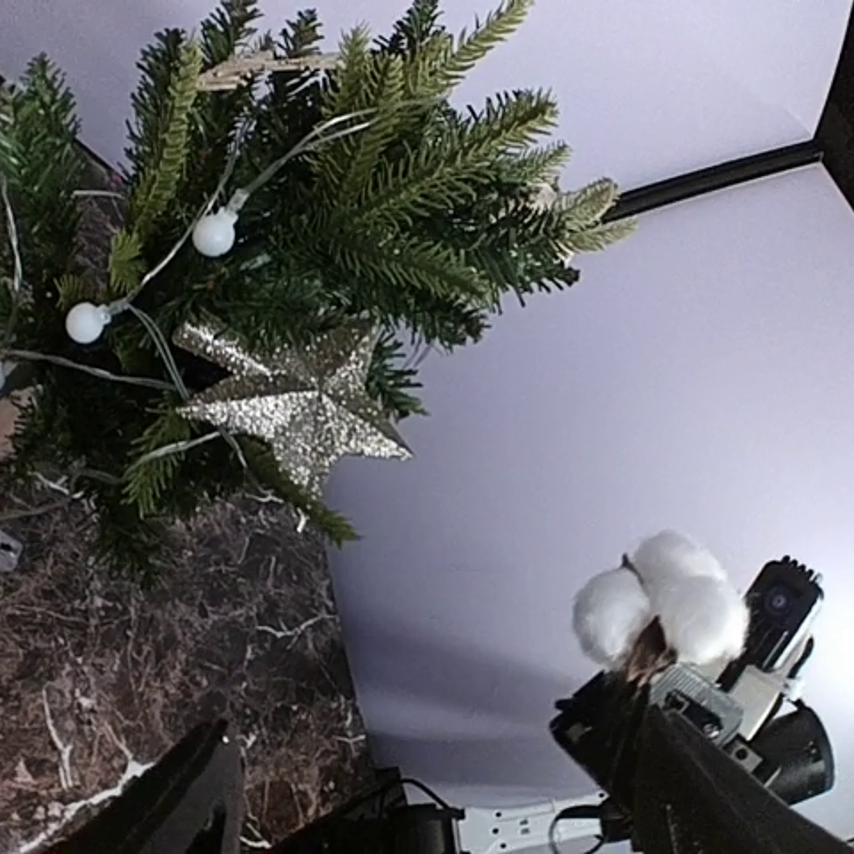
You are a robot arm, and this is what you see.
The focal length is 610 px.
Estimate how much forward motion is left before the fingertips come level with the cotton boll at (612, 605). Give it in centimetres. 7.2 cm more.
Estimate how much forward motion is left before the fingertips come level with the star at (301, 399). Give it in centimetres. 15.8 cm more.
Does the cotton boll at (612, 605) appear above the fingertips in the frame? Yes.
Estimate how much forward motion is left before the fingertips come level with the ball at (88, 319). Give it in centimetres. 14.1 cm more.
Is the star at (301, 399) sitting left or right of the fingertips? Left for the star at (301, 399).
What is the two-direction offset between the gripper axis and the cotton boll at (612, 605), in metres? Move the gripper 0.052 m right and 0.030 m down.
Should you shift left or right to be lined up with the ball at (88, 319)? left
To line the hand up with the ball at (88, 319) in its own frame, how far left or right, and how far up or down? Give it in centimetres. The in-plane displacement from the gripper axis to the ball at (88, 319) amounts to 13.2 cm left and 4.2 cm up.
